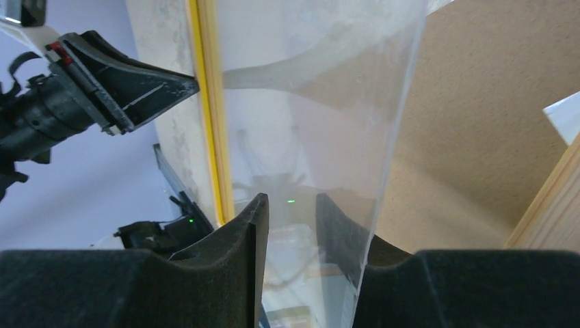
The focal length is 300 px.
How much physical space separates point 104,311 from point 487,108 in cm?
13.4

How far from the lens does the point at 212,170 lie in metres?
0.398

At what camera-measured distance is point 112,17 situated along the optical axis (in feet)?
1.945

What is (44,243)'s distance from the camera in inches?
29.10

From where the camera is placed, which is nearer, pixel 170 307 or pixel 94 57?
pixel 170 307

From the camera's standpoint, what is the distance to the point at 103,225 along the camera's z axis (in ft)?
2.675

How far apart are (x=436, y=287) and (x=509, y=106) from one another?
0.107 meters

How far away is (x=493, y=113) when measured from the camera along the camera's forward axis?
114 millimetres

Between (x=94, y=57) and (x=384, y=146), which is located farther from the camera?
(x=94, y=57)

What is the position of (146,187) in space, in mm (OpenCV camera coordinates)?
(-423, 52, 839)

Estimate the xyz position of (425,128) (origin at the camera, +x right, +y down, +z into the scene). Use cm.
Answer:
(6.2, -1.9, 14.1)

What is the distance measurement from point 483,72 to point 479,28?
0.016 metres

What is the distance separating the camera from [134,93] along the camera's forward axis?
298 mm

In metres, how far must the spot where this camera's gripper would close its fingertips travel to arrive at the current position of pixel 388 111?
0.068

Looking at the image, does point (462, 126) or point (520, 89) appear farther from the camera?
point (462, 126)

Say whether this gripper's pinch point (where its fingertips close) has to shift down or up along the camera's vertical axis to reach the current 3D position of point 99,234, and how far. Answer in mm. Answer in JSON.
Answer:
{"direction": "down", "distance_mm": 168}

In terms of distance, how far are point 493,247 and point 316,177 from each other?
0.420 feet

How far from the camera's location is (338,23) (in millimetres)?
164

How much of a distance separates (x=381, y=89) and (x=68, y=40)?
27.6 centimetres

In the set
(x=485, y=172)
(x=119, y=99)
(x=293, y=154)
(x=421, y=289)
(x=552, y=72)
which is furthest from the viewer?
(x=119, y=99)

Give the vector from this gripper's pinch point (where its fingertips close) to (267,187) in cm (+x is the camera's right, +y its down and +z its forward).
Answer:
(-2.7, 0.4, 15.7)

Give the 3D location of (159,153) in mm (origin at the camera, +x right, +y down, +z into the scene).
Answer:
(-352, -41, 767)

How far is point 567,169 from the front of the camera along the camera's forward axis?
0.330 ft

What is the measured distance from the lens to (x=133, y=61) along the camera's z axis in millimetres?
316

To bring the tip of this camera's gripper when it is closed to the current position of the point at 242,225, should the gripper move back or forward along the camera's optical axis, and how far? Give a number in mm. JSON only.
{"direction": "back", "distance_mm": 50}

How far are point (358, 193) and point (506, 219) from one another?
0.089 meters

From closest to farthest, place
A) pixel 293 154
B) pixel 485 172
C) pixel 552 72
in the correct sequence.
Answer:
pixel 552 72, pixel 485 172, pixel 293 154
